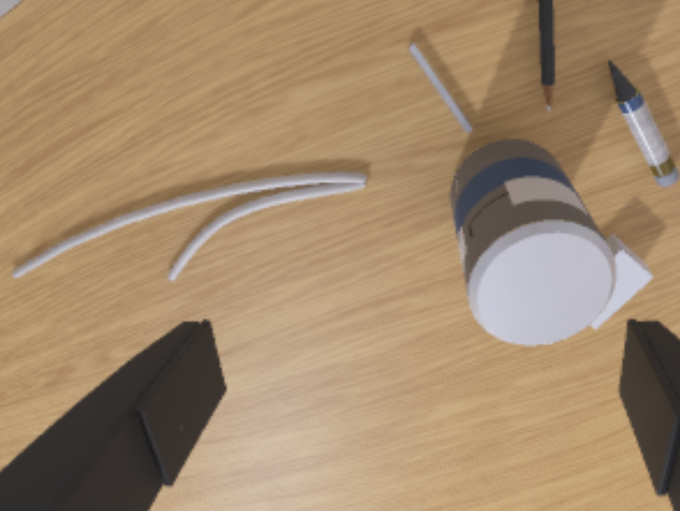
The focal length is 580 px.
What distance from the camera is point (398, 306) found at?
409 mm

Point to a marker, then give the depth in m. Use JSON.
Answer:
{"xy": [644, 128], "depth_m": 0.305}

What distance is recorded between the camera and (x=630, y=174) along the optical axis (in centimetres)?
33.9

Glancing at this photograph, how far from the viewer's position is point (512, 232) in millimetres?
249

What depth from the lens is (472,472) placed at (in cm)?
50.9

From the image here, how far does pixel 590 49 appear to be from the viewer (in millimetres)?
299

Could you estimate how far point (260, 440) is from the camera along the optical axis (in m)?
0.501

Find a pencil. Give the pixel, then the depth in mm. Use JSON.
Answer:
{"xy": [547, 10], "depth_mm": 283}

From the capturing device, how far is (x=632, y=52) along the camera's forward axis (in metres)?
0.296

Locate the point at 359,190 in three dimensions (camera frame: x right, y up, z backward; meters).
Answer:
(0.012, 0.040, -0.363)

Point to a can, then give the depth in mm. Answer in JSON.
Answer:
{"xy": [528, 246], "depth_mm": 248}

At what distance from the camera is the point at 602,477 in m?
0.511
